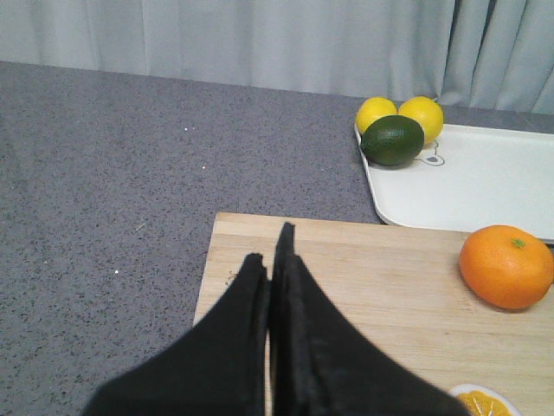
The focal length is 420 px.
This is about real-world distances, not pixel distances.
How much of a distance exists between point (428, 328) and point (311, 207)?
0.621 feet

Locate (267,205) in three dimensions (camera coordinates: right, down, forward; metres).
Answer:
(-0.012, 0.020, 0.488)

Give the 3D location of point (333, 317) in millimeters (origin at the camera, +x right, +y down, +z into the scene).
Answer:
(11, 26, 86)

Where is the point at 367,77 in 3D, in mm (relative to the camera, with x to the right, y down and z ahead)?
(159, -198, 757)

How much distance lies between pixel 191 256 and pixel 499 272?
274 mm

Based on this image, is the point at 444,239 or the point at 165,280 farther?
the point at 444,239

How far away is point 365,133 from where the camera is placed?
0.57 meters

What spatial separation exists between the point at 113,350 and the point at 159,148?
300 millimetres

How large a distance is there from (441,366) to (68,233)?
35.7 cm

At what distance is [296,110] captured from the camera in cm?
70.4

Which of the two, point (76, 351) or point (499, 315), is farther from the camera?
point (499, 315)

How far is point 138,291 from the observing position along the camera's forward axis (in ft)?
1.23

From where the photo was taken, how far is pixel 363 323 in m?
0.35

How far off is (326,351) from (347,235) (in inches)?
14.55

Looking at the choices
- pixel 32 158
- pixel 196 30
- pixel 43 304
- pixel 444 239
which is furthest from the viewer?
pixel 196 30

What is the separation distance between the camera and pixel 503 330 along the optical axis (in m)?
0.36

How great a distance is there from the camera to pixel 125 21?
697 millimetres

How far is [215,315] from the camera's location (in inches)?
3.38

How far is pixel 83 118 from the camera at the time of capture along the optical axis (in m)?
0.61

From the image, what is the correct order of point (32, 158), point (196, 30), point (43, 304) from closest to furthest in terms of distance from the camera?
point (43, 304) → point (32, 158) → point (196, 30)

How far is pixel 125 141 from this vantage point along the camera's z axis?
574 millimetres

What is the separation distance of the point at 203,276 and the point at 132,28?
50.7cm

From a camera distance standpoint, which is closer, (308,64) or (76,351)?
(76,351)
